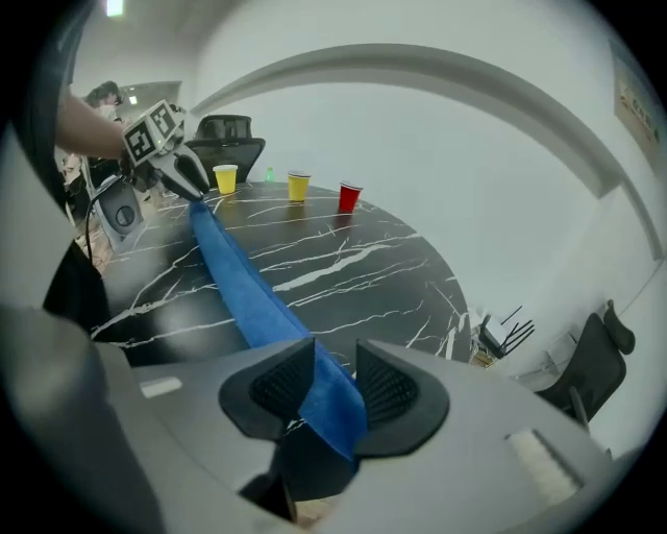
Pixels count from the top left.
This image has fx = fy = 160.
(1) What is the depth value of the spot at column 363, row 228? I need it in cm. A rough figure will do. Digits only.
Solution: 41
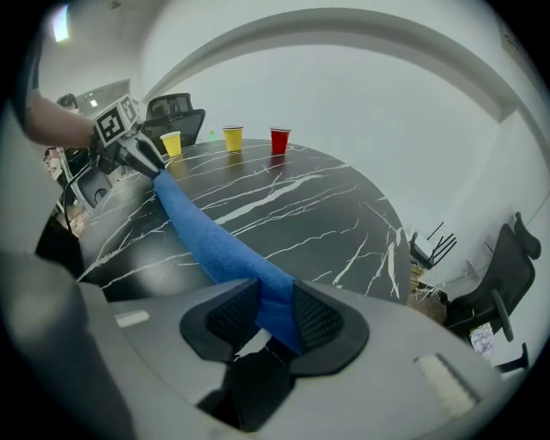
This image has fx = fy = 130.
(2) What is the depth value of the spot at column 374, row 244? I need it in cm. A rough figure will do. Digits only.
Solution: 16
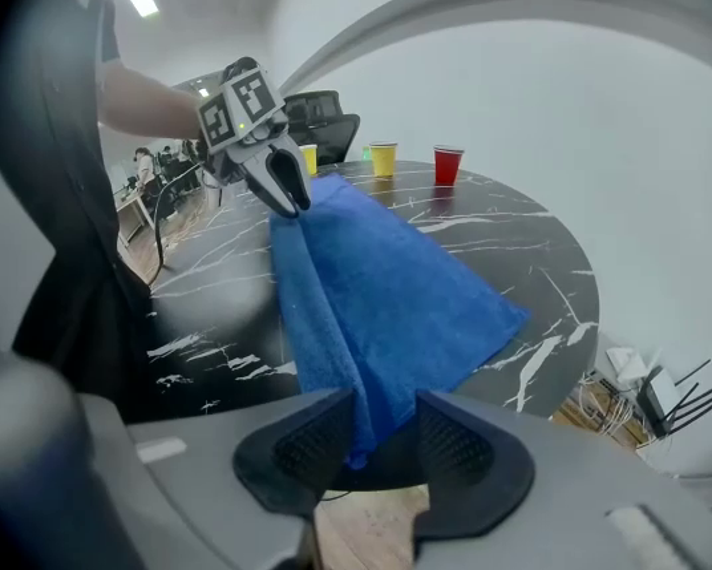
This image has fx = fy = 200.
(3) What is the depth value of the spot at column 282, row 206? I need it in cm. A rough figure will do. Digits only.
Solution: 27
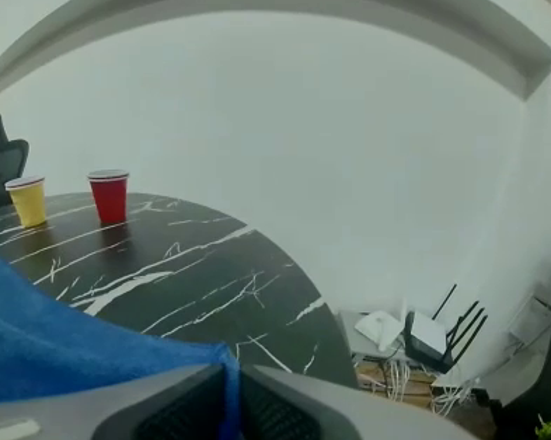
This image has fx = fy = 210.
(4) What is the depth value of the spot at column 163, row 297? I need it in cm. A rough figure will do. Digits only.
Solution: 17
